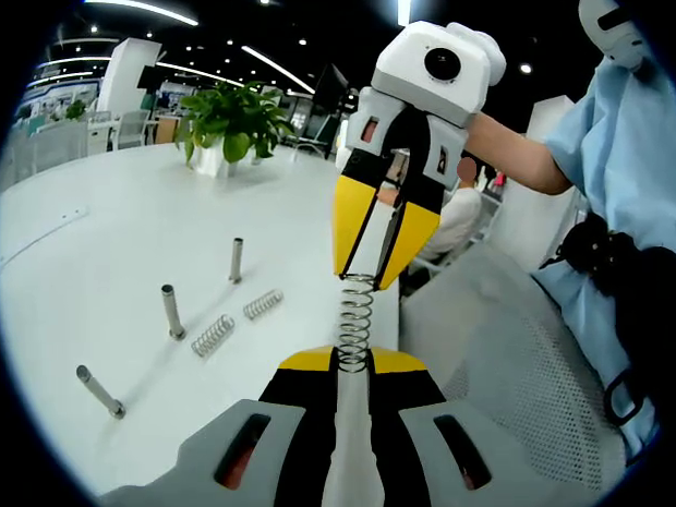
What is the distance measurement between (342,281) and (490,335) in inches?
8.71

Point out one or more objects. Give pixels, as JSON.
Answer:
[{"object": "spring", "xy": [355, 324]}]

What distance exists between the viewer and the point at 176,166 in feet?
1.904

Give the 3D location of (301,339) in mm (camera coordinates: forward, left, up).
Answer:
(229, 39, -90)

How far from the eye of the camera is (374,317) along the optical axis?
0.296 m

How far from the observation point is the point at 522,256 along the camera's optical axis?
4.564 ft

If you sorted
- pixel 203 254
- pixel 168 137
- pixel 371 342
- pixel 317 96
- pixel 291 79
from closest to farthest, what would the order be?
1. pixel 371 342
2. pixel 203 254
3. pixel 317 96
4. pixel 168 137
5. pixel 291 79

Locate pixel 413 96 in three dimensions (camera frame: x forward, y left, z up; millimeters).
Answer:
(124, -50, 106)

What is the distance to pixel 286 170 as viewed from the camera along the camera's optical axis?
0.948m

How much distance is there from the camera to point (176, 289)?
0.708 ft

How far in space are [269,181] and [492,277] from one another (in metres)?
0.684

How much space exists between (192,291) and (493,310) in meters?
0.337

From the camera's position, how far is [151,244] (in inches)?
10.05

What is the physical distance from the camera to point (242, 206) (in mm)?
473

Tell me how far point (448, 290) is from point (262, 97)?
2.106 ft

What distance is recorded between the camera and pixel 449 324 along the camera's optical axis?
0.242 metres

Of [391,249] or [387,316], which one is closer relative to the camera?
[391,249]

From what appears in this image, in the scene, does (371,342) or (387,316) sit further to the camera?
(387,316)
